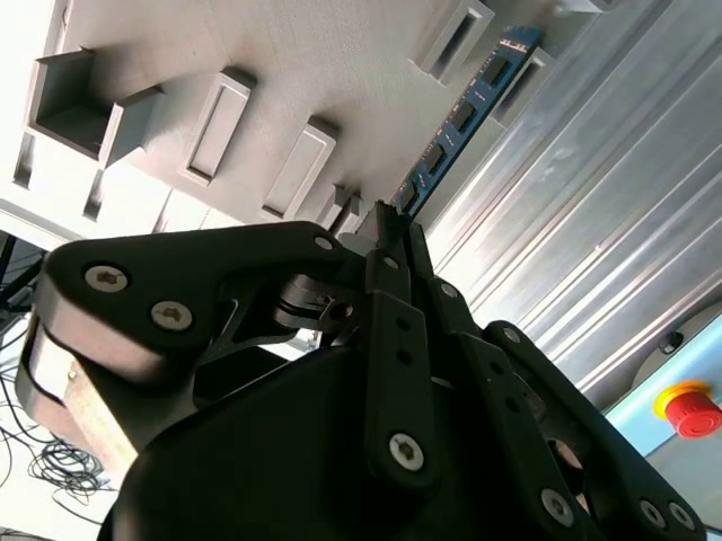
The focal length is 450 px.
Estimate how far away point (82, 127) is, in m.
0.213
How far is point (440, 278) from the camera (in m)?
0.134
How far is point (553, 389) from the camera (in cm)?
10.7
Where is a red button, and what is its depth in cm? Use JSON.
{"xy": [693, 414], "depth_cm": 27.0}
